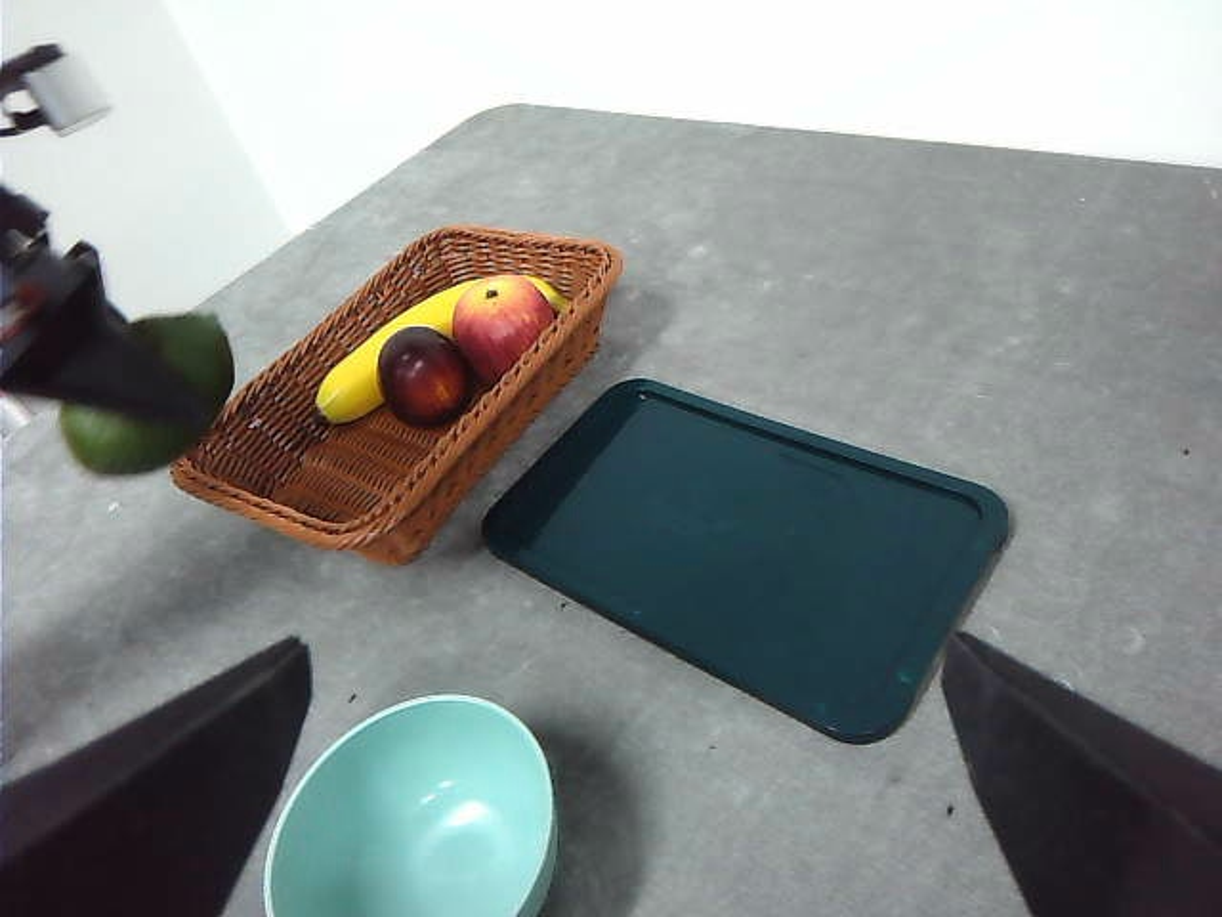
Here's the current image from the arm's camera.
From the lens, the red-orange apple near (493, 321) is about 23 in away.
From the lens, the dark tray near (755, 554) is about 19 in away.
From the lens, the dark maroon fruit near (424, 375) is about 22 in away.
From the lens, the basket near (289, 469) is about 24 in away.
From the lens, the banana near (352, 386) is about 24 in away.
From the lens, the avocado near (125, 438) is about 16 in away.
